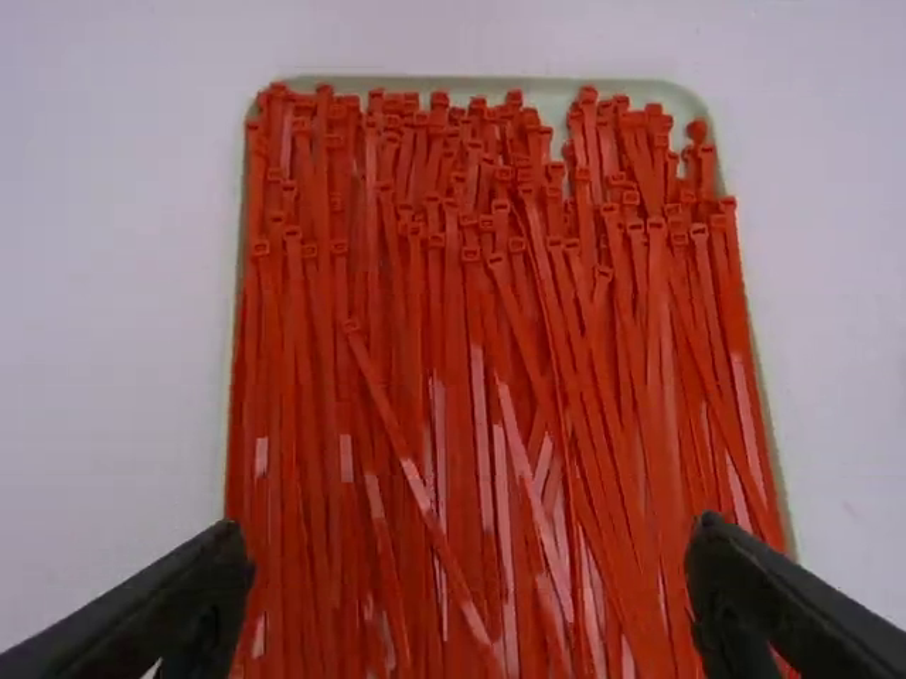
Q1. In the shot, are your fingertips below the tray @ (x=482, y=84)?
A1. Yes.

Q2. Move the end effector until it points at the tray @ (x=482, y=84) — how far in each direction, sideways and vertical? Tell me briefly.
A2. Approximately 0.009 m right and 0.068 m up.

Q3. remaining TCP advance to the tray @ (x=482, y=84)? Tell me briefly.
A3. 0.279 m in the pointing direction.

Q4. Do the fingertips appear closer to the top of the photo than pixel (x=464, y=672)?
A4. Yes.

